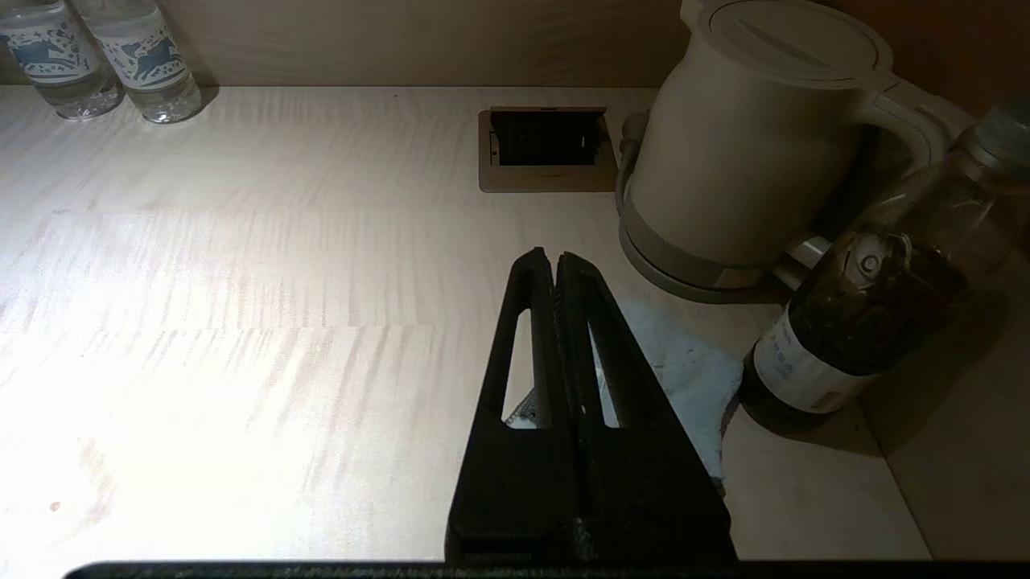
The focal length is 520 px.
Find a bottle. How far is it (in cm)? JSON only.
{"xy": [885, 290], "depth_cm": 24.2}
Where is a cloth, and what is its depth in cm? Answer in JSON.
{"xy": [698, 372], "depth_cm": 35.1}
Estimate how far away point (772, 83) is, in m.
0.286
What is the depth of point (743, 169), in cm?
32.6
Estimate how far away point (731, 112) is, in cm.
31.0
